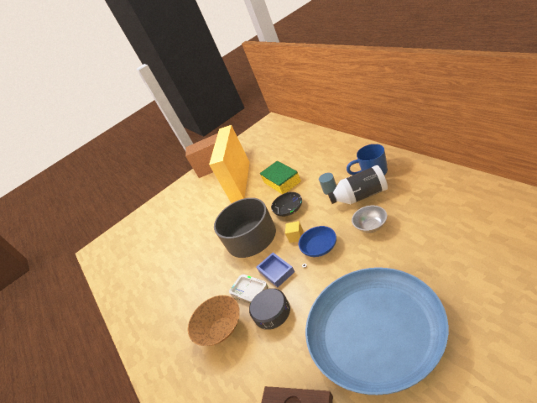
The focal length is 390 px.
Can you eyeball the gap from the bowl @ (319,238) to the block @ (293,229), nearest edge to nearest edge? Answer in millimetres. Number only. 7
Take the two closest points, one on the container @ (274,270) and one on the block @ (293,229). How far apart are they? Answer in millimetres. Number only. 53
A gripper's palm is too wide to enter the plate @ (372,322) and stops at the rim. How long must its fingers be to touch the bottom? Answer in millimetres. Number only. 27
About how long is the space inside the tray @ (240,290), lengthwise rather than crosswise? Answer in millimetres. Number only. 71
